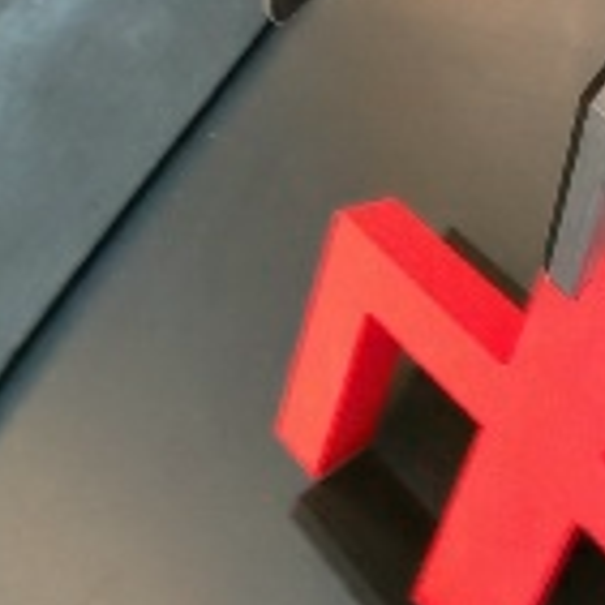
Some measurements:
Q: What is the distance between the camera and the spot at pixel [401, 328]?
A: 193 mm
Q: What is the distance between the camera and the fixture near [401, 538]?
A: 222 mm
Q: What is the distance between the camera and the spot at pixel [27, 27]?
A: 300 mm
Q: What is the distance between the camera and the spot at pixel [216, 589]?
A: 260 mm
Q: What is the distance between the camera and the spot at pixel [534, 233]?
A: 256 mm
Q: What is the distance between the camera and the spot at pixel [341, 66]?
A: 309 mm
